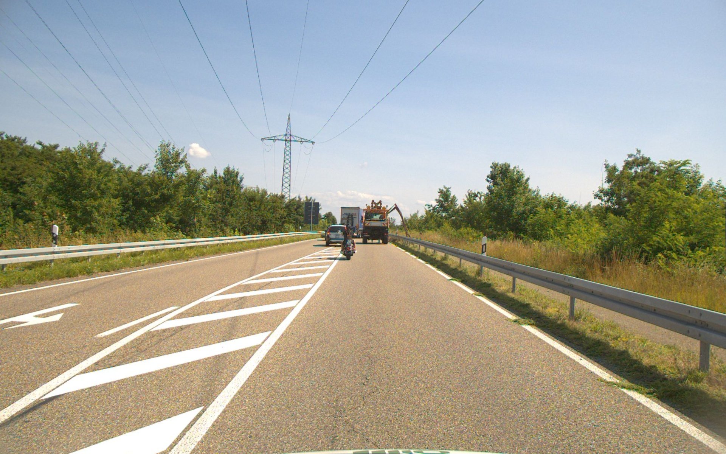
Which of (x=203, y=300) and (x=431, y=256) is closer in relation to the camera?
(x=203, y=300)

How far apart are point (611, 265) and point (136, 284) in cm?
1243

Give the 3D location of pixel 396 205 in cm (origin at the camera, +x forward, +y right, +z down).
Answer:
(5977, 274, -165)

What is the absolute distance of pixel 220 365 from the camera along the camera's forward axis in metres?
6.71

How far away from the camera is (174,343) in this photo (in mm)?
7880

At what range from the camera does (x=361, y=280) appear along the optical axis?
57.0 ft

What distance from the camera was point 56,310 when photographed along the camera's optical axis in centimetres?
1045

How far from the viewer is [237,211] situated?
216 feet

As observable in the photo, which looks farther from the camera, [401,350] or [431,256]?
[431,256]

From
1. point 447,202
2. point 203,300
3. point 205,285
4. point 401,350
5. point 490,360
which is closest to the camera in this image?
point 490,360

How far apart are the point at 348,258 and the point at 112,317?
57.3 feet

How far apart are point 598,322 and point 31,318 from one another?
916 cm

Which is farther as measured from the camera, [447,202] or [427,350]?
[447,202]

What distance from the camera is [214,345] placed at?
770 centimetres

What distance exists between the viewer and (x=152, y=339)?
806 centimetres

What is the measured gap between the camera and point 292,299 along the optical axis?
41.2 feet

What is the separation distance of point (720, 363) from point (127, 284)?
42.1 ft

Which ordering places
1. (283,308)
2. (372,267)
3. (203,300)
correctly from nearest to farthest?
(283,308) → (203,300) → (372,267)

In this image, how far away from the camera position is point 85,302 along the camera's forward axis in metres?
11.4

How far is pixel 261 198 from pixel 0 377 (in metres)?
74.8

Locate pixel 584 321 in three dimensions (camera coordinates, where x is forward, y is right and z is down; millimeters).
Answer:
(9907, 3496, 1522)

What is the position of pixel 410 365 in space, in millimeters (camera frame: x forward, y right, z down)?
(6804, 460, 1507)

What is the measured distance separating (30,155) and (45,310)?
256ft
